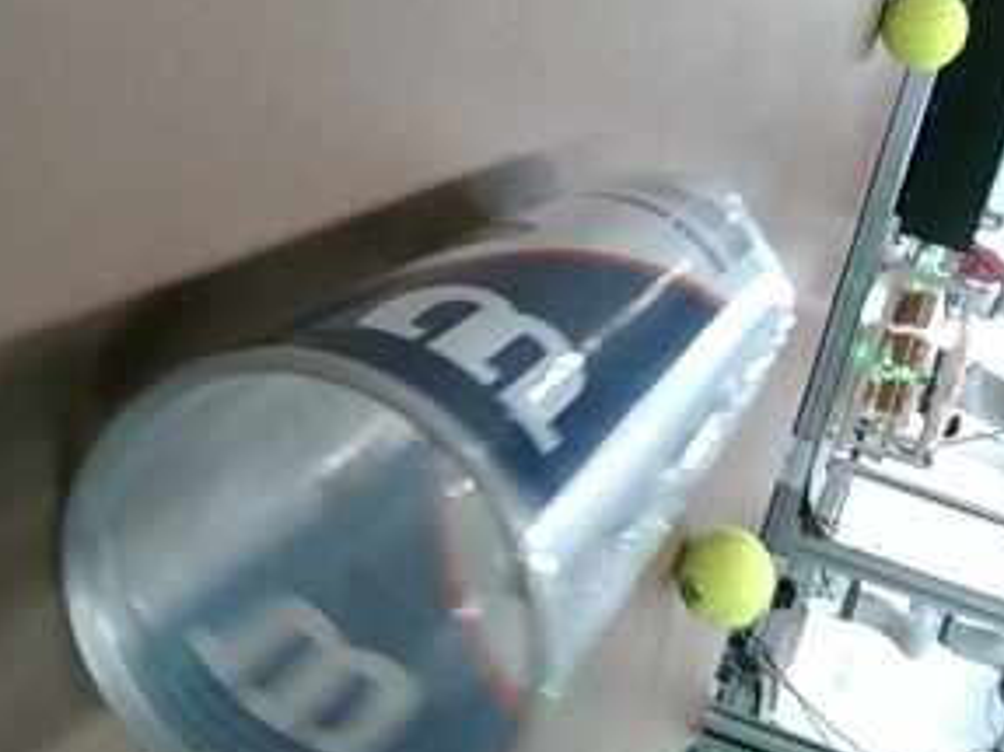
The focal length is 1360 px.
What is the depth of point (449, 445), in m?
0.198
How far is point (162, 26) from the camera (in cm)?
18.5
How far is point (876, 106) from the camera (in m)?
1.253
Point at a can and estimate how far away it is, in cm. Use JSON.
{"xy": [428, 508], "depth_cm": 24.0}
